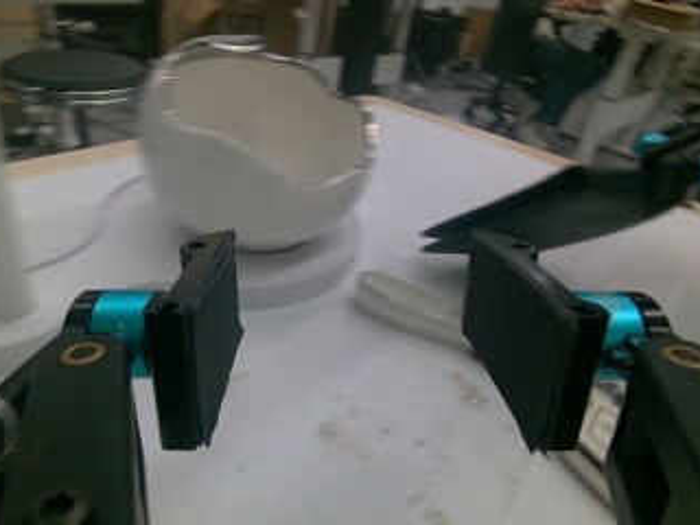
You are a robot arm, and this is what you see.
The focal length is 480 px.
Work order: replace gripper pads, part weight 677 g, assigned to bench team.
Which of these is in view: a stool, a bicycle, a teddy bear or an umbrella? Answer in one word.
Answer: Stool
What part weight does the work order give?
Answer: 677 g
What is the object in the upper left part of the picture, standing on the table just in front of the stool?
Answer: It is a white, rounded bowl with a wavy, silver-edged rim.
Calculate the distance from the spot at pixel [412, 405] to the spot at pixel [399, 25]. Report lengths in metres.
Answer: Approximately 2.849 metres.
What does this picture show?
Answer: A robot gripper's two black jaws are open over a white tabletop in a cluttered room, with other objects on the table.
